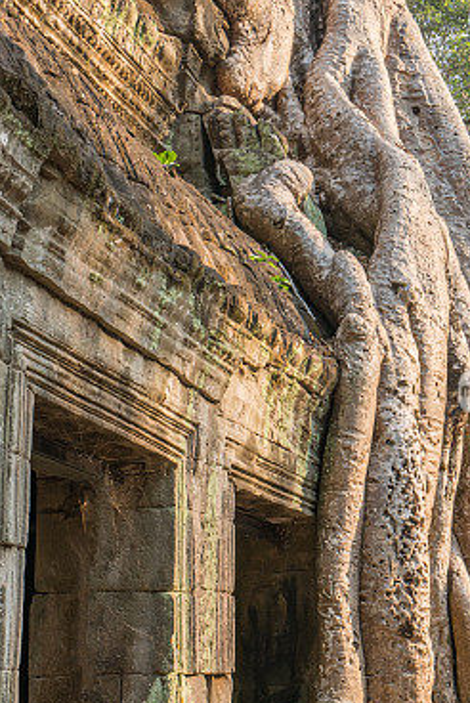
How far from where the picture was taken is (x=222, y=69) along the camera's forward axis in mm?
6215

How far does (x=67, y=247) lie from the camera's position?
3112 mm

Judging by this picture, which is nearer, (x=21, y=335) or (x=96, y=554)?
(x=21, y=335)

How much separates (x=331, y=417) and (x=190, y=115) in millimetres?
1701

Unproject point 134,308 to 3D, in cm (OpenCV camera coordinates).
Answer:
(-31, -13, 353)

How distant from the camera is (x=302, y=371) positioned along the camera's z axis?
16.3 feet

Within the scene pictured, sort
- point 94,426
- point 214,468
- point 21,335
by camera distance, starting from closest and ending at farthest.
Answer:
point 21,335 < point 94,426 < point 214,468

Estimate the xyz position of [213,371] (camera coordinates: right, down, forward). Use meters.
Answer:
(-0.08, 0.07, 4.20)

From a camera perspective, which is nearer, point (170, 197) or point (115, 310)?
point (115, 310)

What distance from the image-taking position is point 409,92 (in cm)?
750

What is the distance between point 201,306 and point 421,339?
2203 millimetres

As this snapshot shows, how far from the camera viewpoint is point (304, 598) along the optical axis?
18.2 feet

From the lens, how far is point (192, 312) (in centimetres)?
387

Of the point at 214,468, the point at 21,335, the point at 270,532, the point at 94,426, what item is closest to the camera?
the point at 21,335

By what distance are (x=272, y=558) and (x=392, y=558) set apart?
70 cm

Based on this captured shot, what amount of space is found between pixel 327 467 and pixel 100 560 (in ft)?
5.63

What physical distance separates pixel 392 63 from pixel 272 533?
3469 mm

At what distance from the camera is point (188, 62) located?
5.87 metres

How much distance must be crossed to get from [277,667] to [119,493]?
85.3 inches

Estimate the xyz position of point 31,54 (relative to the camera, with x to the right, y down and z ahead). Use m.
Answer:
(-0.65, -0.95, 3.72)

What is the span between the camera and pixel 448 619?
18.9 ft

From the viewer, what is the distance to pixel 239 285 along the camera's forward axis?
15.3 feet
